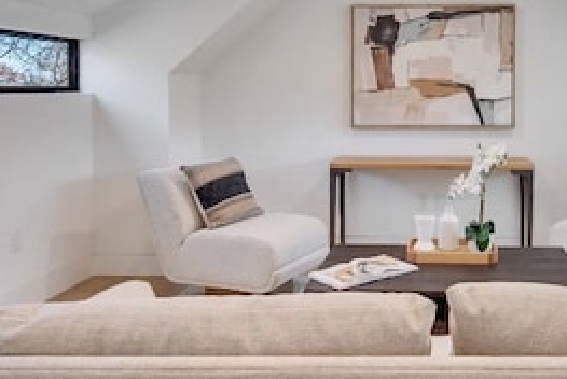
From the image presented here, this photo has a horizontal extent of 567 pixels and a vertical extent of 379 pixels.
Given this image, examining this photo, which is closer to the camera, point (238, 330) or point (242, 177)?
point (238, 330)

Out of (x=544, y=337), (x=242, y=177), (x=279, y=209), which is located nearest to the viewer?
(x=544, y=337)

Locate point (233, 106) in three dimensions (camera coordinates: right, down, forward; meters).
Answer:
(-0.33, -0.60, 4.83)

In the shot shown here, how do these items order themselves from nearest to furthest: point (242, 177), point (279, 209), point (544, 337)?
point (544, 337), point (242, 177), point (279, 209)

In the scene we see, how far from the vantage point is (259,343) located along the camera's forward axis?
52.6 inches

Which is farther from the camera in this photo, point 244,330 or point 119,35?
point 119,35

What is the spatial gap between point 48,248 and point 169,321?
10.0 feet

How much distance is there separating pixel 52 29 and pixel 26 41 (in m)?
0.19

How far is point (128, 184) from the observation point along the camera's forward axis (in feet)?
14.9

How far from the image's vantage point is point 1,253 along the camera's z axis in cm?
385

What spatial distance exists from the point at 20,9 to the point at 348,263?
7.48 feet

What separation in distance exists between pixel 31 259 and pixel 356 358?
3.20 metres

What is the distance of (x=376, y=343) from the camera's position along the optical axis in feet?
4.27

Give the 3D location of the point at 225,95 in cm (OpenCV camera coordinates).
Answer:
(-39, -68, 484)

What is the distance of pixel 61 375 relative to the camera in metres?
1.34

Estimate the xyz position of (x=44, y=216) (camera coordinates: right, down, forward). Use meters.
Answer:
(-1.31, 0.12, 4.19)

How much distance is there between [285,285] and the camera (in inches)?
155

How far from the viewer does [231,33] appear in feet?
14.8

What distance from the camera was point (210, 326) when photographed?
1369 millimetres

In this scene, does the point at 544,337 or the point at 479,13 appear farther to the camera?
the point at 479,13

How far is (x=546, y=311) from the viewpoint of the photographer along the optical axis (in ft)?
4.10

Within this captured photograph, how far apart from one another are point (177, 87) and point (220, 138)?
1.82ft

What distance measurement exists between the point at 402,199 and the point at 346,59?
107cm
